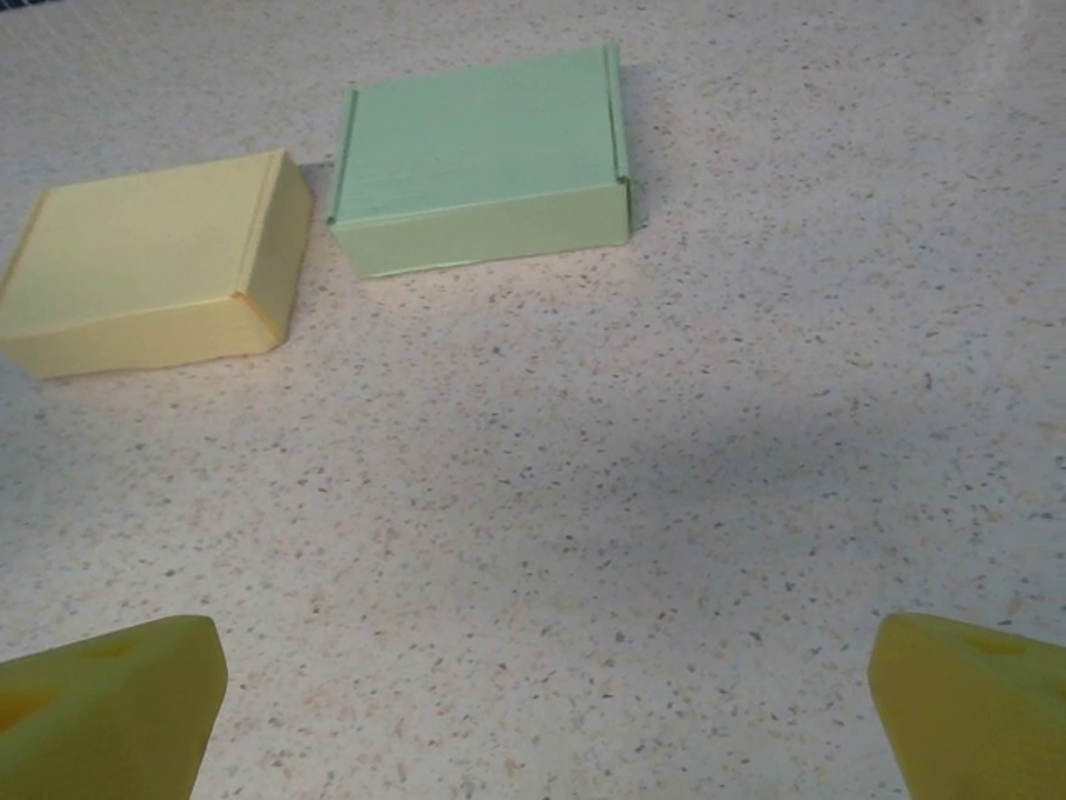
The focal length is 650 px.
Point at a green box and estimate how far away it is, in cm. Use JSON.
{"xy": [490, 162], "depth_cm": 32.1}
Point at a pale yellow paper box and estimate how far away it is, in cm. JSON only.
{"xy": [169, 267], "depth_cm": 32.6}
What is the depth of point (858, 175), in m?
0.330
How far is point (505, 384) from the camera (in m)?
0.310
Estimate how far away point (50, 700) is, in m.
0.068
